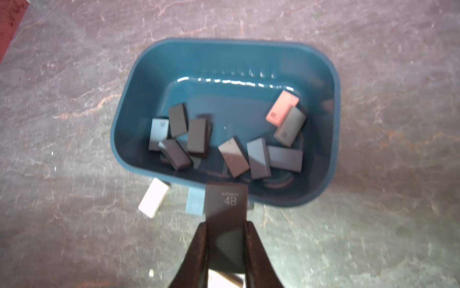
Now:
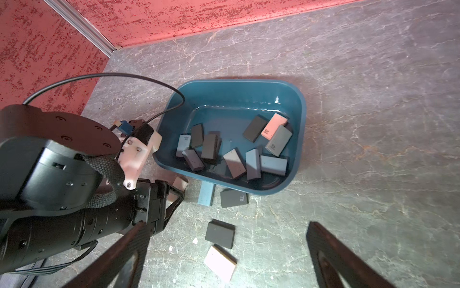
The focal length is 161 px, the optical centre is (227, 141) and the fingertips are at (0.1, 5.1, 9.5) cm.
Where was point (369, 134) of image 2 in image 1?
[393, 117]
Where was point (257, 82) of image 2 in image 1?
[265, 46]
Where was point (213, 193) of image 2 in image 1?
[206, 197]
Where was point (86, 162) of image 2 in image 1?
out of view
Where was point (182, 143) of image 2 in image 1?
[157, 130]
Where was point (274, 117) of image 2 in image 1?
[282, 96]
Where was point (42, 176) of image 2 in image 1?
out of view
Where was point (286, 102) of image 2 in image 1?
[299, 75]
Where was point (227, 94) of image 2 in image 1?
[219, 62]
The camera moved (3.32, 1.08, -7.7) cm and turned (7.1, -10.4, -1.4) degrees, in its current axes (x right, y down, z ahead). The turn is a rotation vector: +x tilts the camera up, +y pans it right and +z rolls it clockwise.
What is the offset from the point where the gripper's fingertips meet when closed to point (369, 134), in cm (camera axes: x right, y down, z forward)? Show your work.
Same point in image 1: (393, 117)
Lens distortion: small
With the camera's turn undone = (393, 117) rotated by (-7.1, 10.4, 1.4) degrees = (466, 139)
Shift in x = 466 - 369 = 97 px
Pixels from centre = 466 - 227 = 239 px
Depth = (focal length * move right - pixels from centre * move ahead) / shift = (161 * 3.32 - 239 * (-7.7)) / 97 = (534.52 - (-1840.3)) / 97 = 2374.82 / 97 = 24.5 cm
Right of the camera = (x - centre x) * depth / focal length = (369 - 227) * 24.5 / 161 = 21.6 cm
Down from the camera = (y - centre y) * depth / focal length = (134 - 141) * 24.5 / 161 = -1.1 cm
From the fingertips = (right, down, depth) - fingertips = (21.6, -1.1, 24.5) - (0.1, 5.1, 9.5) = (21.5, -6.2, 15.0) cm
Would the fingertips close on that exact spot? no
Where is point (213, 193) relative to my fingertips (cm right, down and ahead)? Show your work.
Same point in image 1: (206, 197)
Lens distortion: small
With the camera's turn undone = (206, 197) rotated by (-7.1, 10.4, 1.4) degrees = (233, 220)
Shift in y = 220 - 193 = 27 px
Pixels from centre = 220 - 141 = 79 px
Depth = (focal length * move down - pixels from centre * move ahead) / shift = (161 * 1.08 - 79 * (-7.7)) / 27 = (173.88 - (-608.3)) / 27 = 782.18 / 27 = 29.0 cm
Right of the camera ~ -2.5 cm
Down from the camera ~ 8.7 cm
From the fingertips = (right, down, depth) - fingertips = (-2.5, 8.7, 29.0) - (0.1, 5.1, 9.5) = (-2.6, 3.6, 19.5) cm
Would the fingertips close on that exact spot? no
